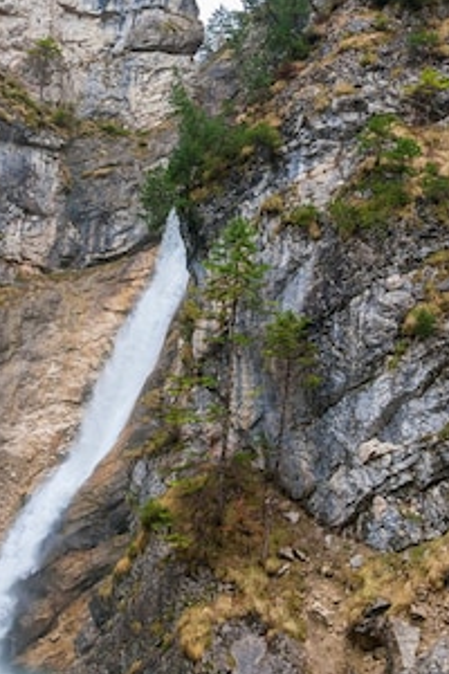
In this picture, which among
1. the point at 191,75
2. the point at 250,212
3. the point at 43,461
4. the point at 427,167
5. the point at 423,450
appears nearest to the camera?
the point at 423,450

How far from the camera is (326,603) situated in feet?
60.9

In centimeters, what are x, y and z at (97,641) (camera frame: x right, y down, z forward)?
(-324, 760, 2322)

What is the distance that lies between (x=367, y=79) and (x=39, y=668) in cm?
2038

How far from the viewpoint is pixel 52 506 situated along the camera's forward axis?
3239 centimetres

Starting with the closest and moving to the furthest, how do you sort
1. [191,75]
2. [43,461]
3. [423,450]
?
[423,450] < [43,461] < [191,75]

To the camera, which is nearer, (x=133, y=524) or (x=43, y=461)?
(x=133, y=524)

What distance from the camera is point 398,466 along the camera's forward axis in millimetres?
19125

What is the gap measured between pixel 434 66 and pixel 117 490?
17346mm

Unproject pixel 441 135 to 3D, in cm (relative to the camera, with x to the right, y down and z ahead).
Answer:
(594, -554, 2402)

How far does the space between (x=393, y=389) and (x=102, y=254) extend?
24.5m

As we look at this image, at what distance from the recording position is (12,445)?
34.5m

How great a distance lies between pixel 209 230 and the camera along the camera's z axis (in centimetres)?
2854

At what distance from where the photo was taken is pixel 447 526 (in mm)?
17818

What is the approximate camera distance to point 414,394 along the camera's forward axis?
1970cm

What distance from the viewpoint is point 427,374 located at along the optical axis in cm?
1971

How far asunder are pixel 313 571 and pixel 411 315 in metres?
5.98

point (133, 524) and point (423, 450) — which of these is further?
point (133, 524)

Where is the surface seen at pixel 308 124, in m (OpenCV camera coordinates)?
(2.48, -6.25, 25.47)

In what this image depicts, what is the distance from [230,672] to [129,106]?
115ft

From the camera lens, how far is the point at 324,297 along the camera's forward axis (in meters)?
22.3

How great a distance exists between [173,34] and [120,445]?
1022 inches

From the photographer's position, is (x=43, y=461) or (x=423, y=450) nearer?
(x=423, y=450)
